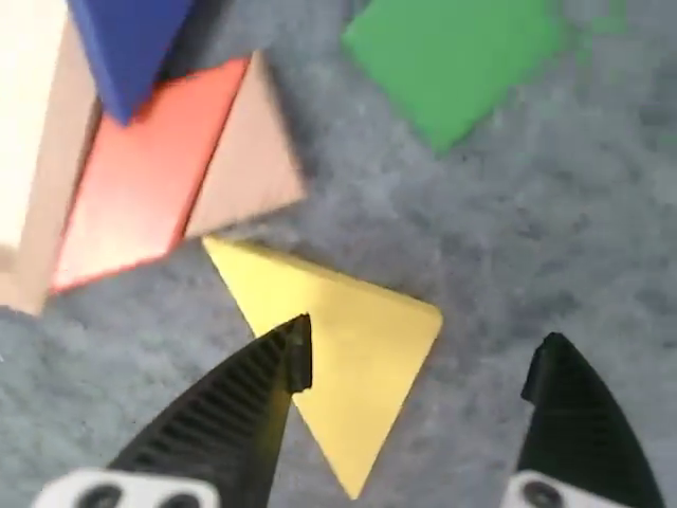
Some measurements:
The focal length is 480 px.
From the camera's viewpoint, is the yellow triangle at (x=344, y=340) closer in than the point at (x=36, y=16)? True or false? false
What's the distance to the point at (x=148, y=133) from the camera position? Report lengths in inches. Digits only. 4.4
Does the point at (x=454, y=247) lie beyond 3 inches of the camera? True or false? true
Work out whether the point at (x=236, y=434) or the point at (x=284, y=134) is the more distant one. point at (x=284, y=134)
